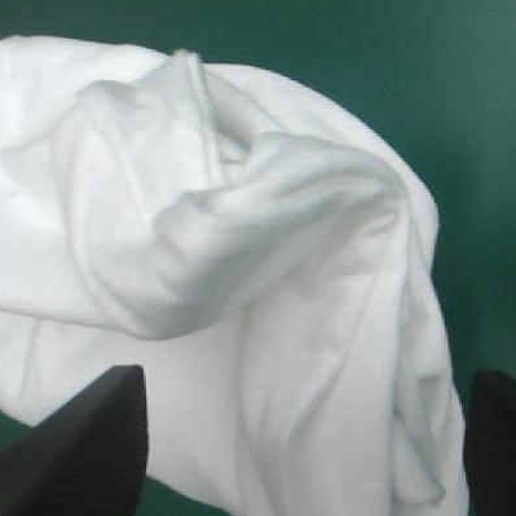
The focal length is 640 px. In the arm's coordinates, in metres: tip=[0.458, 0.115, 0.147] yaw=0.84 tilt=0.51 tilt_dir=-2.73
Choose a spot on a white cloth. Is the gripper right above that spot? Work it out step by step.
White cloth: at (104, 204)
Going straight down, the gripper lands at: (345, 381)
Offset right in the picture: about -0.047 m
Offset up in the picture: about 0.037 m
Picture right, in the arm's axes = (cos(yaw), sin(yaw)) = (cos(0.84), sin(0.84)) = (0.667, 0.745)
Picture up, in the arm's axes = (-sin(yaw), cos(yaw)) = (-0.745, 0.667)
Move = offset right * picture right + offset up * picture up = -0.047 * (0.667, 0.745) + 0.037 * (-0.745, 0.667) = (-0.059, -0.010) m
Goal = tip + move = (0.458, 0.115) + (-0.059, -0.010) = (0.399, 0.105) m
Distance to move = sqrt((-0.059)^2 + (-0.010)^2) = 0.060 m
Lined up (within 0.02 m)? 0.060 >= 0.02, so no
